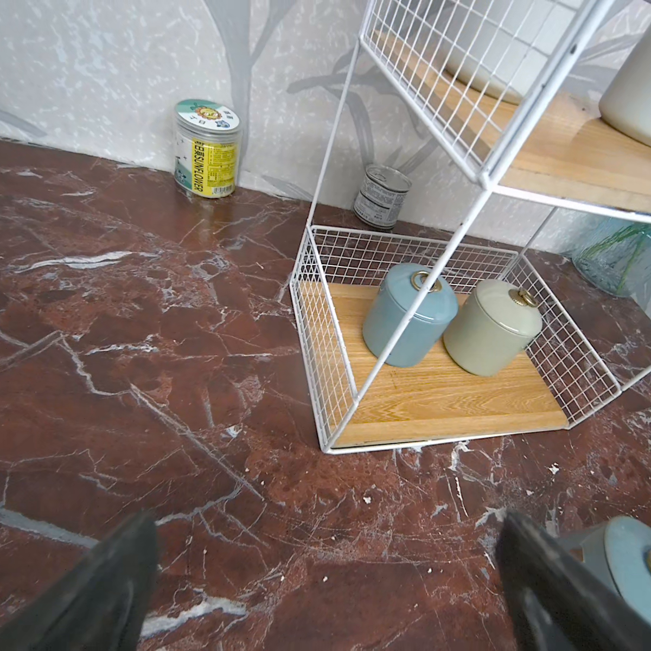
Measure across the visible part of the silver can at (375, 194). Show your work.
Physical size ≈ 6.8 cm
Opposite edges: (360, 188), (401, 205)
Apparent size = sqrt((401 - 360)^2 + (205 - 188)^2) = 44 px
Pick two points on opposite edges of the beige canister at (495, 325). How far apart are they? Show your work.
Physical size ≈ 9.8 cm
Opposite edges: (466, 369), (521, 289)
Apparent size = sqrt((521 - 466)^2 + (369 - 289)^2) = 97 px
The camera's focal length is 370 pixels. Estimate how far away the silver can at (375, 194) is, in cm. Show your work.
Distance = focal length * physical size / apparent size = 370 * 6.8 / 44 = 57.2 cm
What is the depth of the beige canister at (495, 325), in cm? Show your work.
Distance = focal length * physical size / apparent size = 370 * 9.8 / 97 = 37.4 cm
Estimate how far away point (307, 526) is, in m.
0.277
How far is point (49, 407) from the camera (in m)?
0.274
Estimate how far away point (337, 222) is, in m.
0.557
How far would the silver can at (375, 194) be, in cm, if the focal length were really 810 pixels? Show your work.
Distance = focal length * physical size / apparent size = 810 * 6.8 / 44 = 125.2 cm
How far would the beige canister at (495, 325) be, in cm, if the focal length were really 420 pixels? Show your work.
Distance = focal length * physical size / apparent size = 420 * 9.8 / 97 = 42.4 cm
